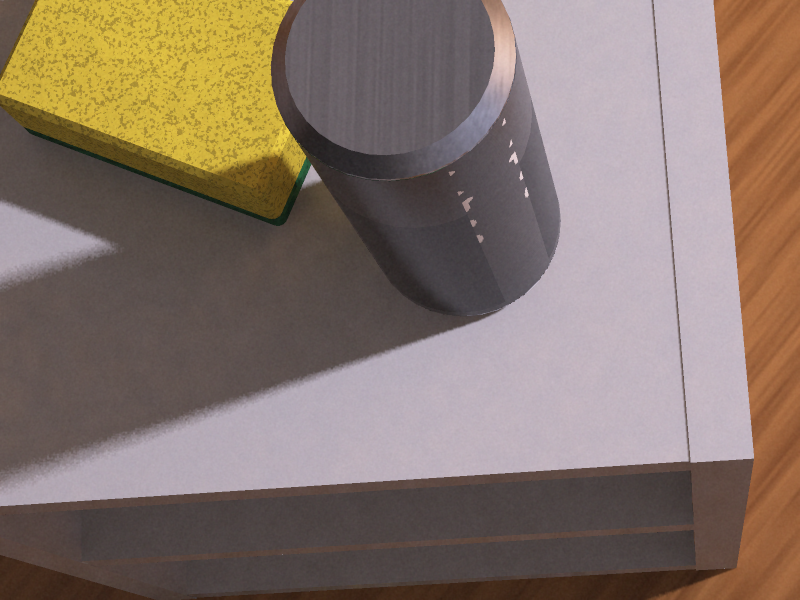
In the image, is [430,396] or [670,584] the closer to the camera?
[430,396]

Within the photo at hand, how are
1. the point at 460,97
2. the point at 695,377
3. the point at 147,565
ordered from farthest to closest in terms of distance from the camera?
the point at 147,565 → the point at 695,377 → the point at 460,97

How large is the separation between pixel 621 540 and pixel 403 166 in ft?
1.353

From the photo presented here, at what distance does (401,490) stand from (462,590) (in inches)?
6.20

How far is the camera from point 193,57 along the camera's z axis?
511mm

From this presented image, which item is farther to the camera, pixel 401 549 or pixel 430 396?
pixel 401 549

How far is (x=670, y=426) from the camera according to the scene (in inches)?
19.59

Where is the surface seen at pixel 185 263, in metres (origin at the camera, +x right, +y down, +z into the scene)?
(-0.061, -0.010, 0.531)

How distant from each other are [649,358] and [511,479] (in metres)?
0.051

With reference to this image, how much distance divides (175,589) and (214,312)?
279 mm

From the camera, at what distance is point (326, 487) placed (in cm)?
51.3

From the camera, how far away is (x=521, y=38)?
53.1 cm

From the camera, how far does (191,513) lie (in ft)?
2.155

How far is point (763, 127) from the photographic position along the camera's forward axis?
818 millimetres

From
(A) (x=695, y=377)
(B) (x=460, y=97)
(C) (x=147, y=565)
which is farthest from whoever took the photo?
(C) (x=147, y=565)

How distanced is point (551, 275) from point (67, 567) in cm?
25.0

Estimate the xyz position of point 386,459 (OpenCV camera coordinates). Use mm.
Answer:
(-4, 44, 508)

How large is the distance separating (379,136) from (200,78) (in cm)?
13.5

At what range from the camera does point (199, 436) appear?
0.518 meters

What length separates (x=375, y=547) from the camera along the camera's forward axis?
655 mm

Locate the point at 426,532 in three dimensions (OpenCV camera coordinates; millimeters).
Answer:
(9, 80, 642)

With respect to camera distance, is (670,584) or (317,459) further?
(670,584)

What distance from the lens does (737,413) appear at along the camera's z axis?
19.50 inches
